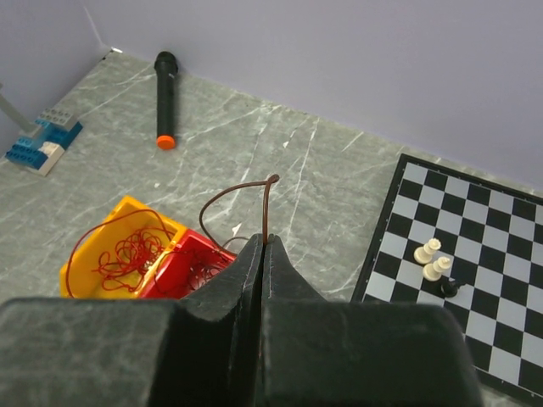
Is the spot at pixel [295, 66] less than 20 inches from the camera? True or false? False.
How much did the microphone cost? The photo can't tell.
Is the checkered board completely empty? No, a few pieces are on it.
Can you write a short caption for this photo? A gripper holds a reddish-brown cord above a grey marbled surface with a checkered board, a microphone and small colorful bins.
